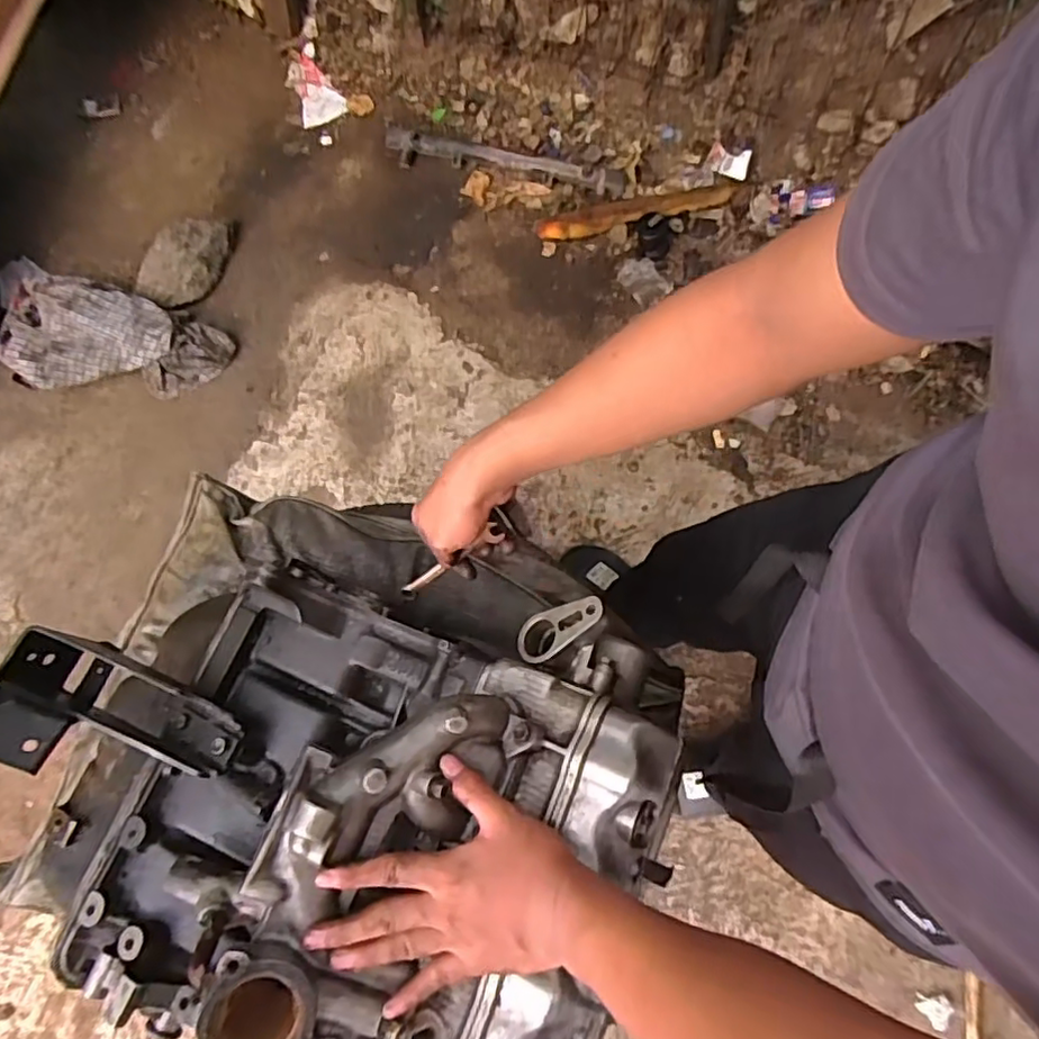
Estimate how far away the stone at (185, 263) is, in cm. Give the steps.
Edges: (140, 263), (228, 263)
Physical size ≈ 19.0 cm
Size in pixels = 228 − 140 = 88 px
Focal length ≈ 680 px
Depth = focal length × physical size / size in pixels = 680 × 19.0 / 88 = 146.8 cm
